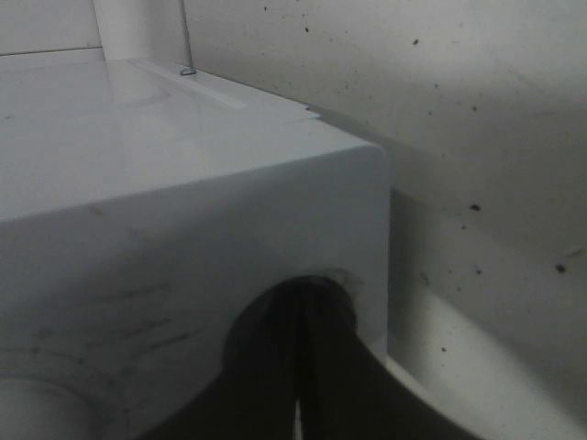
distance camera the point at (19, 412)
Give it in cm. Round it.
About 9 centimetres.
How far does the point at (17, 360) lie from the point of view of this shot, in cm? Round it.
About 8 centimetres.
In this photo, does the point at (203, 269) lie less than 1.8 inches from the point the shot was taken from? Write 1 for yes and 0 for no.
0
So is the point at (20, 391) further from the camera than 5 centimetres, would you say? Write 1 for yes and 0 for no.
1
